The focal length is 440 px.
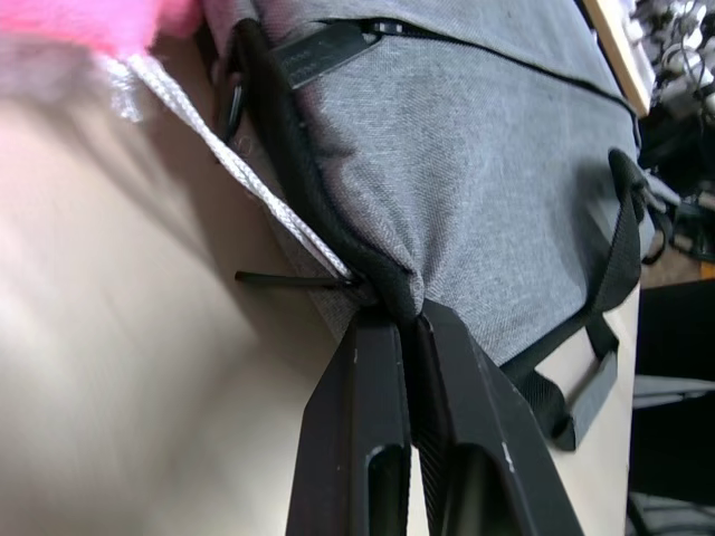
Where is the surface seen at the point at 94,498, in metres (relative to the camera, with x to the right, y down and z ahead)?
(-0.047, 0.041, 0.076)

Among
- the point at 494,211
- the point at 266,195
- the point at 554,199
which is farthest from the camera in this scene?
the point at 554,199

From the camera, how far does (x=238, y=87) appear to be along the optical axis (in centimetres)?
9.6

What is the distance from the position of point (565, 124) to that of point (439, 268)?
5.50 inches

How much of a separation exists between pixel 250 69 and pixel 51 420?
0.078 meters

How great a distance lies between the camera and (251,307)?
0.351ft

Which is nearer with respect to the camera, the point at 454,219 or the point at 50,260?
the point at 50,260

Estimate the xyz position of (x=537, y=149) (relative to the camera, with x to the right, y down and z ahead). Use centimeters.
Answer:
(7.1, -4.6, 17.1)

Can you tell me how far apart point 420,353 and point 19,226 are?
7.6 centimetres

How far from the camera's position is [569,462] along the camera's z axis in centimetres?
20.4

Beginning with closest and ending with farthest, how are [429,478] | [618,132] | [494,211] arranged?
[429,478] < [494,211] < [618,132]

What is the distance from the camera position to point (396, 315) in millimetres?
83

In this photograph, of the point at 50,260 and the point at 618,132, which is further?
the point at 618,132

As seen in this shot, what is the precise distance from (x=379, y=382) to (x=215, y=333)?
49mm

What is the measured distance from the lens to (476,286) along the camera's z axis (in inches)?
4.53

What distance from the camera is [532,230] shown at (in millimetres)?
150

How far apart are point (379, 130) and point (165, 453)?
0.082m

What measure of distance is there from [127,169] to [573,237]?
0.539 feet

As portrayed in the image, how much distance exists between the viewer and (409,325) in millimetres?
83

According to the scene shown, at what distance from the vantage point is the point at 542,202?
163 millimetres

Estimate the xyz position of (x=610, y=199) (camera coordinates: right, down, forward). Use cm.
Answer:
(13.0, -3.4, 22.3)

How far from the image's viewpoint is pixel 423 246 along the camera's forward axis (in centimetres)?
10.3
